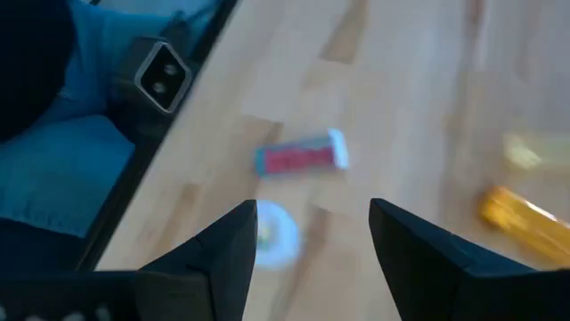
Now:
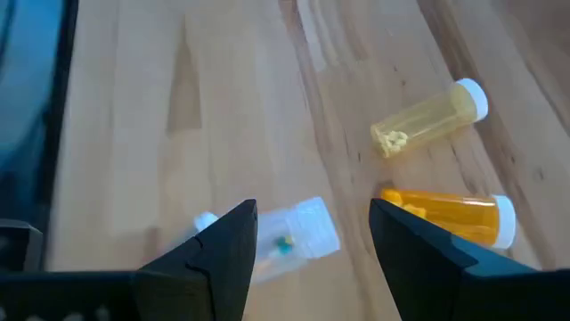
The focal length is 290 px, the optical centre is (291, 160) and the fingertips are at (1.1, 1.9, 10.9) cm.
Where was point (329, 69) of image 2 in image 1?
[489, 72]
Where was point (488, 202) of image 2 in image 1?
out of view
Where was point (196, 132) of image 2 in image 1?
[346, 66]
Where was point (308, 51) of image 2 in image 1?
[476, 50]
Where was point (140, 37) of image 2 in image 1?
out of view
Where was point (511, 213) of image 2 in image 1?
out of view
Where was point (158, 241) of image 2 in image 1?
[278, 134]
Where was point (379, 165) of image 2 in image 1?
[499, 166]
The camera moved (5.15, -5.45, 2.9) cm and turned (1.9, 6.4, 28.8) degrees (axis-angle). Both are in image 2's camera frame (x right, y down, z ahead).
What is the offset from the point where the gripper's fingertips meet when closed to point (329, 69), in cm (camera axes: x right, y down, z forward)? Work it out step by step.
Match in image 1: (489, 72)
Lens distortion: small
Without the rotation = (489, 72) rotated by (-1.9, -6.4, -28.8) degrees = (385, 16)
Disparity in x = 385 - 329 = 56 px
Pixels from centre = 385 - 291 = 94 px
Depth = (focal length * move right - pixels from centre * move ahead) / disparity = (290 * 5.15 - 94 * 2.9) / 56 = (1493.5 - 272.6) / 56 = 1220.9 / 56 = 21.8 cm
Right of the camera = (x - centre x) * depth / focal length = (329 - 291) * 21.8 / 290 = 2.9 cm
Down from the camera = (y - centre y) * depth / focal length = (69 - 160) * 21.8 / 290 = -6.8 cm
Offset = (right, down, depth) - fingertips = (2.9, -6.8, 21.8) - (1.1, 1.9, 10.9) = (1.8, -8.7, 10.9) cm
Would closing now pinch that exact spot? no
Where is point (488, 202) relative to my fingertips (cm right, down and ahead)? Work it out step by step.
Match in image 1: out of view, so can't triangulate
Estimated depth ~ 14.5 cm
Right of the camera ~ 10.0 cm
Down from the camera ~ 2.1 cm
Offset = (right, down, depth) - fingertips = (10.0, 2.1, 14.5) - (1.1, 1.9, 10.9) = (8.9, 0.2, 3.6) cm
Would closing now pinch that exact spot? no
